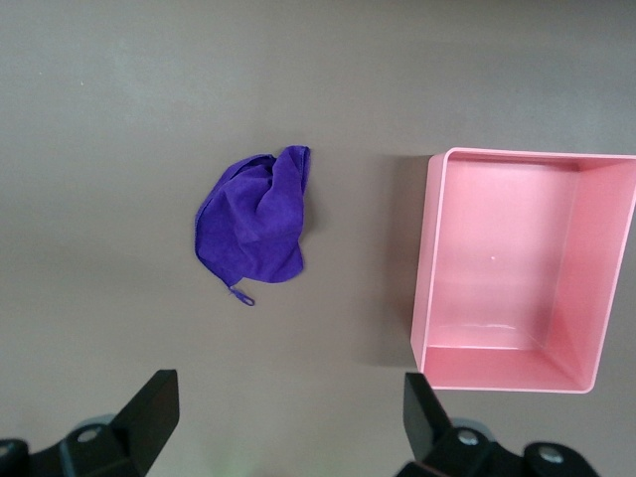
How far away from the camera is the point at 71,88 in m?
0.530

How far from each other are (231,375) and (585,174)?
0.619m

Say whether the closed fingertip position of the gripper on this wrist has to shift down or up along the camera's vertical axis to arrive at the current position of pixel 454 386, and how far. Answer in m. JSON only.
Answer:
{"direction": "down", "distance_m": 0.140}

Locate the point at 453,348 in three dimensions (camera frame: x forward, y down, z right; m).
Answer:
(0.612, 0.173, 0.213)

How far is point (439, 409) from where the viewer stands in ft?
0.391

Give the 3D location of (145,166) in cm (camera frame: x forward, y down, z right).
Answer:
(55.4, -10.7, -25.3)

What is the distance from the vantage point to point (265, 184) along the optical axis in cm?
51.4

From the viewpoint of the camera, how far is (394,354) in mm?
621

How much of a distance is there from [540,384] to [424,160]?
1.160ft

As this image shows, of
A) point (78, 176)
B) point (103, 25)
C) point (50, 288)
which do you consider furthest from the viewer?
point (50, 288)

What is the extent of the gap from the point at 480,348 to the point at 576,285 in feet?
0.555

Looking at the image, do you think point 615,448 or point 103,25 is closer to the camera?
point 103,25

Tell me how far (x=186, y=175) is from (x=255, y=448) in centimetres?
47.6

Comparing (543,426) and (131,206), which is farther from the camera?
(543,426)

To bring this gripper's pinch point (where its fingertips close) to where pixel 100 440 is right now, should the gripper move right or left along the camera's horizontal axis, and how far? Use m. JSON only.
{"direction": "left", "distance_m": 0.049}

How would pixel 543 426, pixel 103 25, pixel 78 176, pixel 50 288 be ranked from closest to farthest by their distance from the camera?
pixel 103 25 → pixel 78 176 → pixel 50 288 → pixel 543 426

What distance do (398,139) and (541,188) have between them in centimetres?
22.1

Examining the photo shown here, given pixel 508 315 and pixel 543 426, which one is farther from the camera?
pixel 543 426

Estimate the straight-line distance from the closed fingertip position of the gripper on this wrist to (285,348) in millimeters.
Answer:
472

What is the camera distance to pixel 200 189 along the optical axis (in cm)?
56.3

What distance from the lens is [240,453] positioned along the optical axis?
666 mm

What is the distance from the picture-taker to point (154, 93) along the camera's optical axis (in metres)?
0.532

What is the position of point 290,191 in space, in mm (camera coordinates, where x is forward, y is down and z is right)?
(512, -65, -40)

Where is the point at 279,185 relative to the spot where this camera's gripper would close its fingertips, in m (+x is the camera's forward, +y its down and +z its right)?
(0.342, -0.132, -0.043)

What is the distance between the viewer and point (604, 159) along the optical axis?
0.470 metres

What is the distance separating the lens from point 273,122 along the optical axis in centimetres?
54.1

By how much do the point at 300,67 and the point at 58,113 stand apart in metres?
0.348
